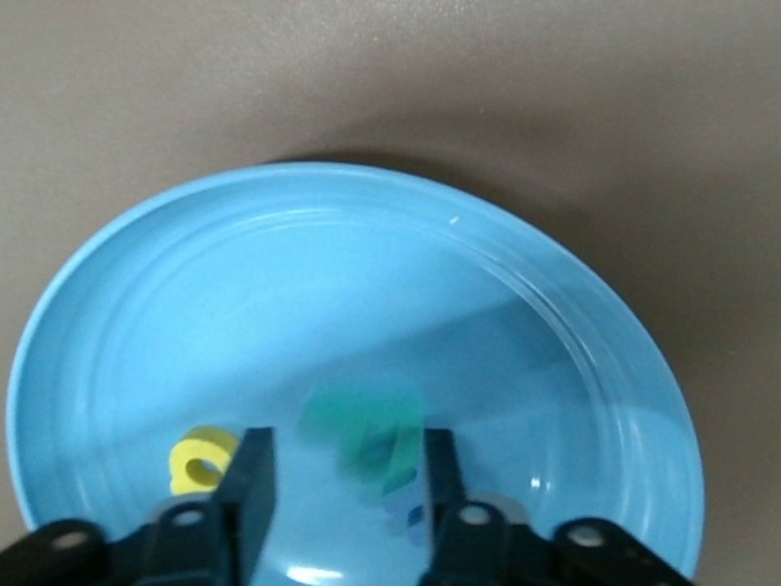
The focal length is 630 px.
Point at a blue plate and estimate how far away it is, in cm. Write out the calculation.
Position in the image: (256, 287)
Edge pixels: (8, 391), (673, 378)
Apparent size = √((673 - 8)² + (391 - 378)²) = 665 px
Actual size ≈ 17.9 cm
Distance from the camera = focal length · actual size / apparent size = 630 · 17.9 / 665 = 17.0 cm
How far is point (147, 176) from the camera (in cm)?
18.4
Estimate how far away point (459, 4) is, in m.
0.160
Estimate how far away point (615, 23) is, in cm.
15.7
